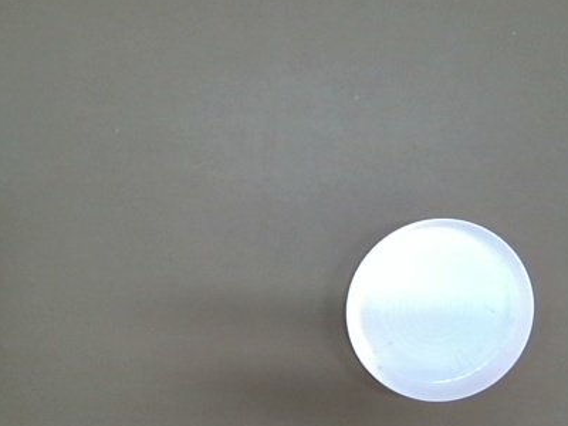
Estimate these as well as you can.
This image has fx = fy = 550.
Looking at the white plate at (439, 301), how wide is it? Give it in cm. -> 18.5
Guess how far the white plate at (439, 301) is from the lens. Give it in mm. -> 558
